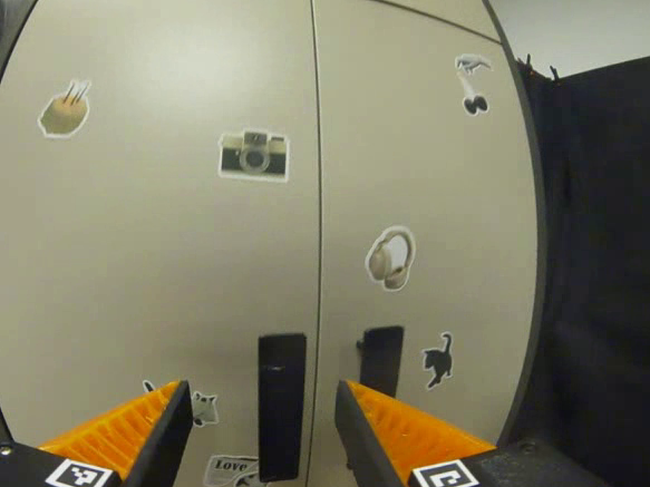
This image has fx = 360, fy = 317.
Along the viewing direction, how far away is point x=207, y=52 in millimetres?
216 millimeters.

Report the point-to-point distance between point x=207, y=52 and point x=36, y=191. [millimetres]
167 millimeters.

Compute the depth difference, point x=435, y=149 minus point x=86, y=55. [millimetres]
99 millimeters.

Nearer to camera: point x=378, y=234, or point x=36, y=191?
Point x=36, y=191.

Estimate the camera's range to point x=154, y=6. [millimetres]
199 millimeters.

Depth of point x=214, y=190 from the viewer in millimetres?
219 millimeters.

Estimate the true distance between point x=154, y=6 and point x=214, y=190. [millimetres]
186 millimeters.

